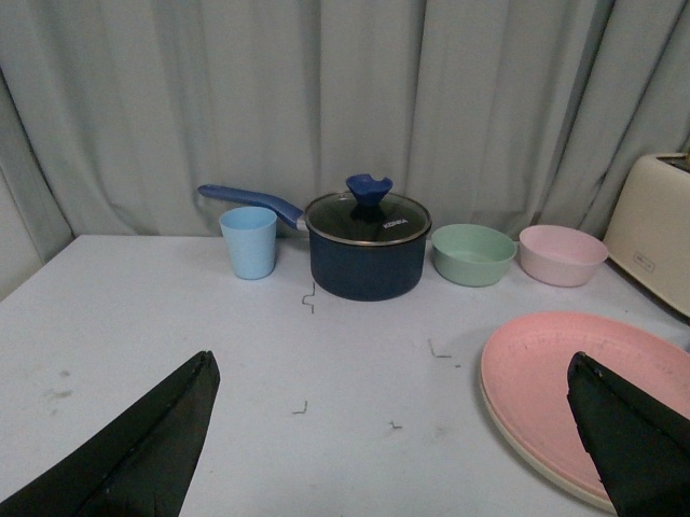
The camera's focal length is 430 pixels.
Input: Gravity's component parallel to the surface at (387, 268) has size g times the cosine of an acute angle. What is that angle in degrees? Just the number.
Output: 7
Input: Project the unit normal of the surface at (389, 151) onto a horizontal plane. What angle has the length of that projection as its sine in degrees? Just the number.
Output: 83
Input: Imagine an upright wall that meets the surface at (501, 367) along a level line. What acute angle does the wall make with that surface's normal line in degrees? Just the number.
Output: 29
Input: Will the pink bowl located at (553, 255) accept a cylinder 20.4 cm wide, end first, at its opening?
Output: Nope
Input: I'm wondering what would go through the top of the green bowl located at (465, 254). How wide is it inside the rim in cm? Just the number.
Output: 11.1
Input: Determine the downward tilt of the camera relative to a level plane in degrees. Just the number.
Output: 30
